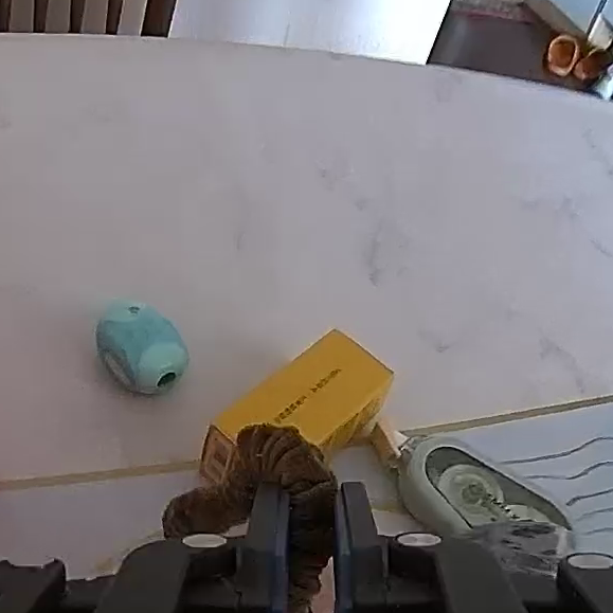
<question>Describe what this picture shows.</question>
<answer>A pale marbled tabletop holds a small teal object with a hole in its end, a yellow box, a brown ribbed item and a correction tape dispenser, with black gripper fingers at the bottom edge.</answer>
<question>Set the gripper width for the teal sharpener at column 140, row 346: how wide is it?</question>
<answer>3.8 cm</answer>
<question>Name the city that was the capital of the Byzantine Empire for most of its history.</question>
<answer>The capital was Constantinople, now called Istanbul.</answer>
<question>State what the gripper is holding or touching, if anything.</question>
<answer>A brown, ribbed, fuzzy-looking item is at the gripper's fingers, and it appears to be held between them.</answer>
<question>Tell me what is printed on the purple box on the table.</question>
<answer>The box isn't purple but yellow, and its small dark print is too blurry to read.</answer>
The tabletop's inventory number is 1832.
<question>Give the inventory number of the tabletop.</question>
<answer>1832</answer>
